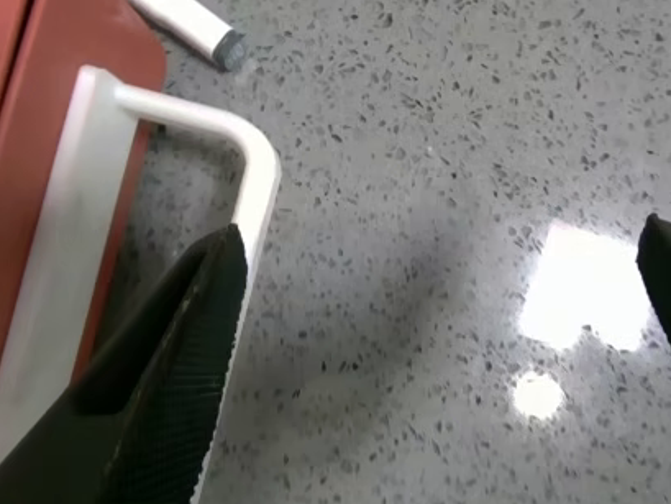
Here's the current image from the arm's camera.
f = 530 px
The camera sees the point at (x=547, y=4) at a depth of 0.201 metres.
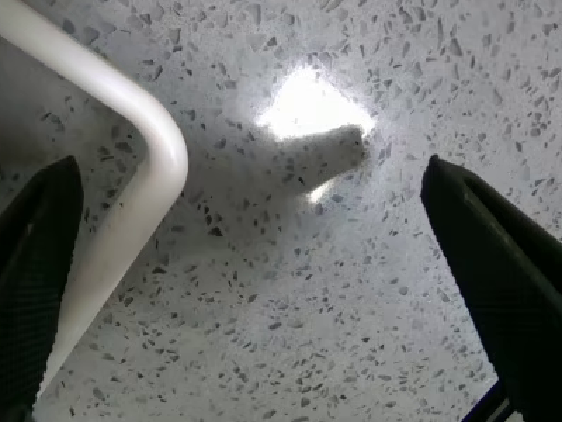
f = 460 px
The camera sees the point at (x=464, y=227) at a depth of 0.108 metres.
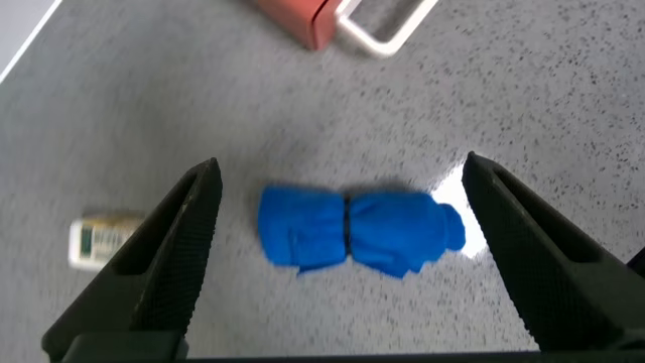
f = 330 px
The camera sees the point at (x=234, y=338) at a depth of 0.323 metres.
